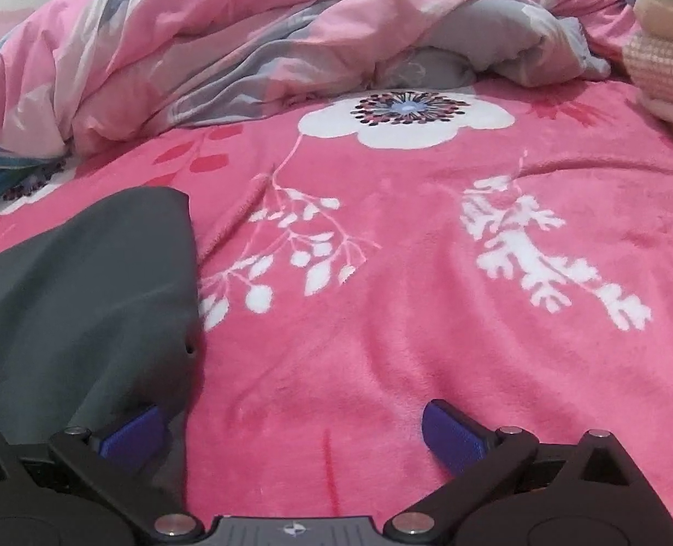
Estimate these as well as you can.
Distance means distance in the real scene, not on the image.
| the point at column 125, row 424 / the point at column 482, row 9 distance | 0.510 metres |
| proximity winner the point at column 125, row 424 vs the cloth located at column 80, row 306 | the point at column 125, row 424 |
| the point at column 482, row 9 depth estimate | 0.380 metres |
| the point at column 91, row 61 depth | 0.396 metres |
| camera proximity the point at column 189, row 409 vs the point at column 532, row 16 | the point at column 189, row 409 |
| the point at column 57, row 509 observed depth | 0.046 metres |
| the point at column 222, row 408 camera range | 0.151 metres |
